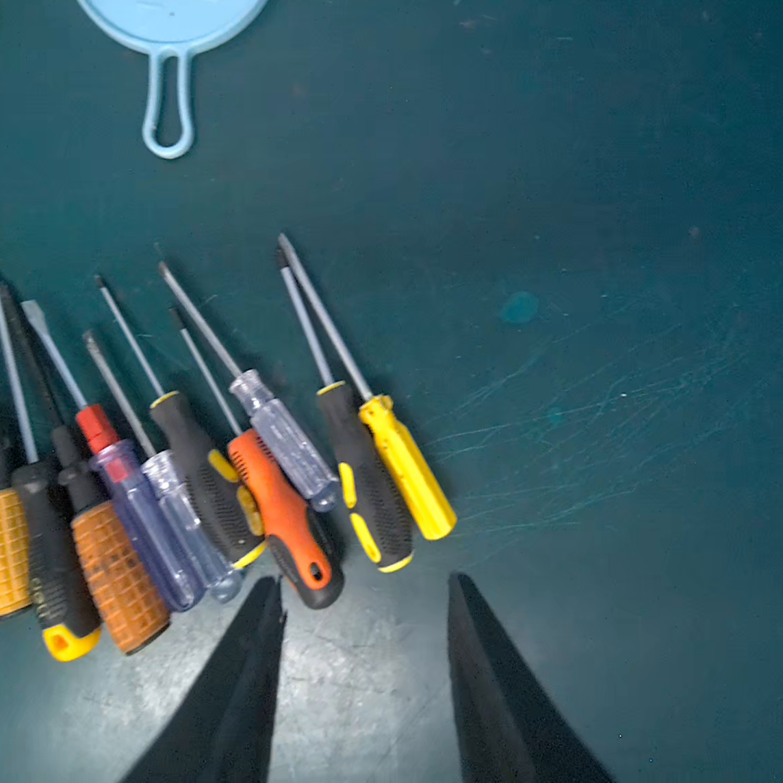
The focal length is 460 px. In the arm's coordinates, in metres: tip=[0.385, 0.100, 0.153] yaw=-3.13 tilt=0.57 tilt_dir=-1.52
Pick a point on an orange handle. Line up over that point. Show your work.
Orange handle: pixel (283, 510)
Going straight down, the gripper lands at: (359, 511)
Offset right in the picture: about -0.036 m
Offset up in the picture: about -0.001 m
Picture right, in the arm's axes = (cos(yaw), sin(yaw)) = (cos(-3.13), sin(-3.13)) = (-1.000, -0.012)
Picture up, in the arm's axes = (-sin(yaw), cos(yaw)) = (0.012, -1.000)
Move = offset right * picture right + offset up * picture up = -0.036 * (-1.000, -0.012) + (-0.001) * (0.012, -1.000) = (0.036, 0.001) m
New position = tip + move = (0.385, 0.100) + (0.036, 0.001) = (0.421, 0.101) m
Distance to move = sqrt(0.036^2 + 0.001^2) = 0.036 m
Lined up already (within 0.02 m)? 0.036 >= 0.02, so no
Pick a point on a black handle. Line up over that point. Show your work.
Black handle: pixel (214, 484)
Going straight down, the gripper lands at: (359, 511)
Offset right in the picture: about -0.068 m
Offset up in the picture: about 0.011 m
Picture right, in the arm's axes = (cos(yaw), sin(yaw)) = (cos(-3.13), sin(-3.13)) = (-1.000, -0.012)
Picture up, in the arm's axes = (-sin(yaw), cos(yaw)) = (0.012, -1.000)
Move = offset right * picture right + offset up * picture up = -0.068 * (-1.000, -0.012) + 0.011 * (0.012, -1.000) = (0.068, -0.010) m
New position = tip + move = (0.385, 0.100) + (0.068, -0.010) = (0.453, 0.090) m
Distance to move = sqrt(0.068^2 + (-0.010)^2) = 0.069 m
Lined up already (within 0.02 m)? 0.069 >= 0.02, so no
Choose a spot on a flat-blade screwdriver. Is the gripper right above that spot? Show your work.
Flat-blade screwdriver: pixel (433, 513)
Going straight down, the gripper lands at: (359, 511)
Offset right in the picture: about 0.034 m
Offset up in the picture: about -0.001 m
Picture right, in the arm's axes = (cos(yaw), sin(yaw)) = (cos(-3.13), sin(-3.13)) = (-1.000, -0.012)
Picture up, in the arm's axes = (-sin(yaw), cos(yaw)) = (0.012, -1.000)
Move = offset right * picture right + offset up * picture up = 0.034 * (-1.000, -0.012) + (-0.001) * (0.012, -1.000) = (-0.034, 0.001) m
New position = tip + move = (0.385, 0.100) + (-0.034, 0.001) = (0.351, 0.101) m
Distance to move = sqrt((-0.034)^2 + 0.001^2) = 0.034 m
Lined up (within 0.02 m)? 0.034 >= 0.02, so no
